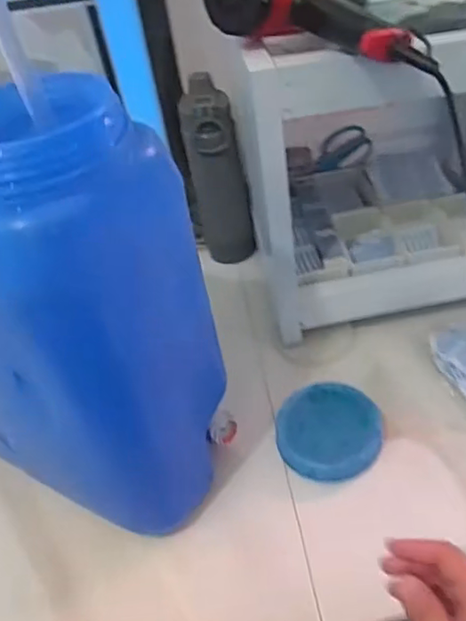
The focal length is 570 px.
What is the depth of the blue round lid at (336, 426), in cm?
64.2
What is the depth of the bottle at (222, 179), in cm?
81.5
